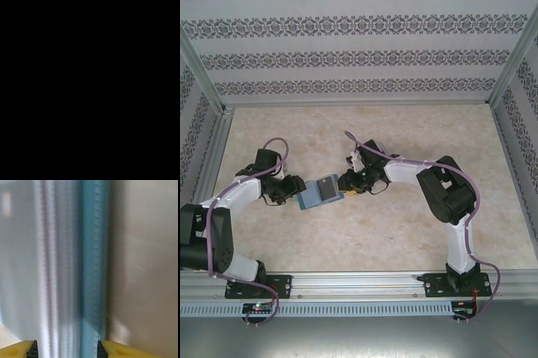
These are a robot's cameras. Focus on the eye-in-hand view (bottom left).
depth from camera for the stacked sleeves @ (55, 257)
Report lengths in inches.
I'd say 3.6 inches.

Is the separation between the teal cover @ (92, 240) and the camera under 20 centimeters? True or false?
True

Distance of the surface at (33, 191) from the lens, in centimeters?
Maybe 8.9 centimeters.

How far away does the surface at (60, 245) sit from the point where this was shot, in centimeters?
I'd estimate 9.1 centimeters.

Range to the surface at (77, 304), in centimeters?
Roughly 9.9 centimeters.

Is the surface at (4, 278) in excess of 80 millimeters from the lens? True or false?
True

